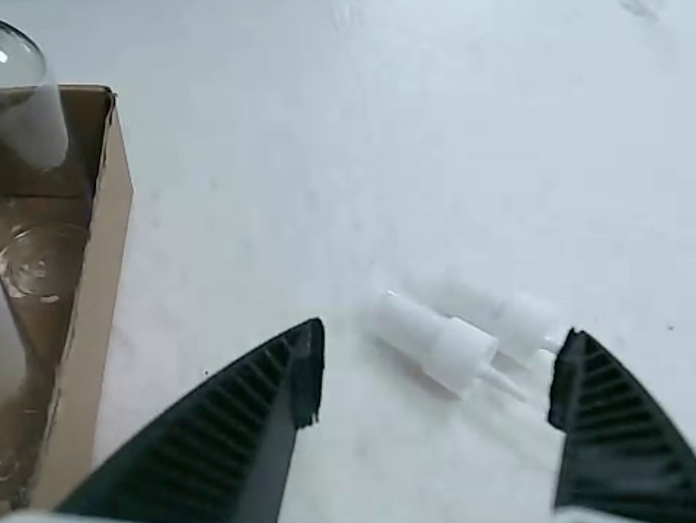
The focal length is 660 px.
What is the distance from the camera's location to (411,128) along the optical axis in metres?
0.31

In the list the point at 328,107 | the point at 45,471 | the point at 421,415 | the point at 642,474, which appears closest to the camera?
the point at 642,474

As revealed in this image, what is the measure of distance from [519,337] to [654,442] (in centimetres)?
12.8

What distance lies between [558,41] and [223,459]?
336mm

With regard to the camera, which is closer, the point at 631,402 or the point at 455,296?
the point at 631,402

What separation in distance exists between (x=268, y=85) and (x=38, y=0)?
0.14m

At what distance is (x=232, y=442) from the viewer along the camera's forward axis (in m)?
0.10

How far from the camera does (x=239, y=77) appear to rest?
0.32m

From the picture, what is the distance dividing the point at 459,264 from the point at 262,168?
0.09 m

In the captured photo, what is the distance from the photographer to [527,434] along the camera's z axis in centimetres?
21.8

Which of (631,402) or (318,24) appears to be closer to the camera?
(631,402)

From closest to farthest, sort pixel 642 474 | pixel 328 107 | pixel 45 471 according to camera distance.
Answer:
1. pixel 642 474
2. pixel 45 471
3. pixel 328 107

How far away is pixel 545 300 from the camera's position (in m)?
0.25

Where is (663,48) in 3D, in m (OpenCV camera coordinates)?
(0.176, -0.119, 0.367)

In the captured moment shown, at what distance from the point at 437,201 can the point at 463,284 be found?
0.04m

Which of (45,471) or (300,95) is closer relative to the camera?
(45,471)

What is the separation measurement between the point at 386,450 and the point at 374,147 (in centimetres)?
14.1

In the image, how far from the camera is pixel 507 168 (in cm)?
29.7

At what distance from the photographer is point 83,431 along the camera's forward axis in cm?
18.8

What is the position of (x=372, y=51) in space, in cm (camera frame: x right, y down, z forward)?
(1.3, -11.1, 34.5)

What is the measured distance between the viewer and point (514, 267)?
26.1cm

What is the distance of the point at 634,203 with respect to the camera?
0.29 m

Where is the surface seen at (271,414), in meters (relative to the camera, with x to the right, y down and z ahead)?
(-0.012, 0.025, 0.108)
